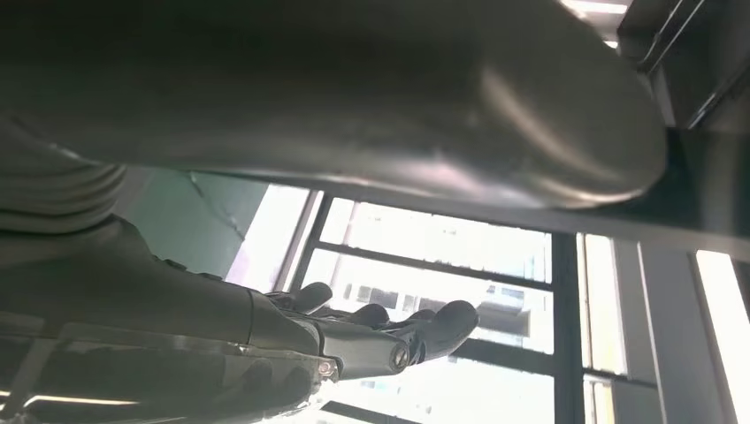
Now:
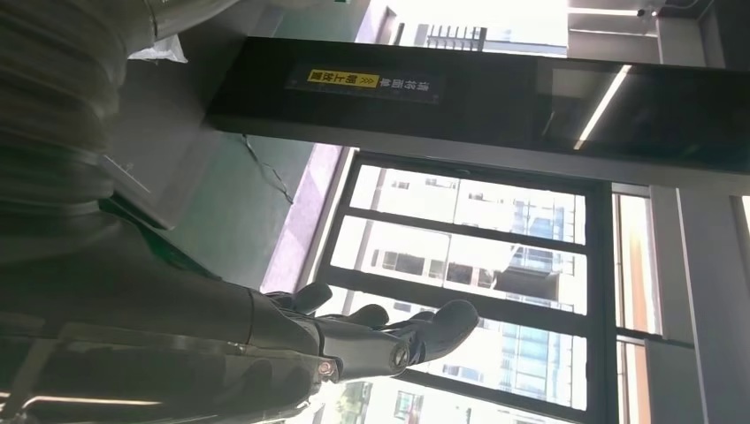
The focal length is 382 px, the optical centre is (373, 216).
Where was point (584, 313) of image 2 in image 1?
[551, 352]
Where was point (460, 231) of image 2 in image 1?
[433, 268]
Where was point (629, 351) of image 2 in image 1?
[596, 390]
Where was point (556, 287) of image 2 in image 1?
[527, 323]
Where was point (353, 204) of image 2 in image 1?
[323, 238]
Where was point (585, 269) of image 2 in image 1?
[552, 308]
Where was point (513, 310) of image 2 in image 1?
[484, 349]
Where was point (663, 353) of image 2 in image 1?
[629, 393]
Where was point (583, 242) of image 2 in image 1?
[550, 280]
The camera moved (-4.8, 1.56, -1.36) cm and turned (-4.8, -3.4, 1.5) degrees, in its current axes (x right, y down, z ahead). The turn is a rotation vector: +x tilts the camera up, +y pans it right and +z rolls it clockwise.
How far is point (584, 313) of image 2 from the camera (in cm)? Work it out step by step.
Same point in image 1: (551, 352)
Lens distortion: small
Without the rotation = (551, 352) rotated by (4.8, 3.4, -1.5) degrees = (578, 315)
Parallax in x = 578 - 584 = -6 px, too small to triangulate
Depth by eye ~ 276.7 cm
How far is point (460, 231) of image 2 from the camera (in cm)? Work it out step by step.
Same point in image 1: (433, 268)
Lens distortion: small
Without the rotation = (433, 268) rotated by (4.8, 3.4, -1.5) degrees = (457, 234)
Parallax in x = 457 - 460 = -3 px, too small to triangulate
Depth by eye ~ 323.6 cm
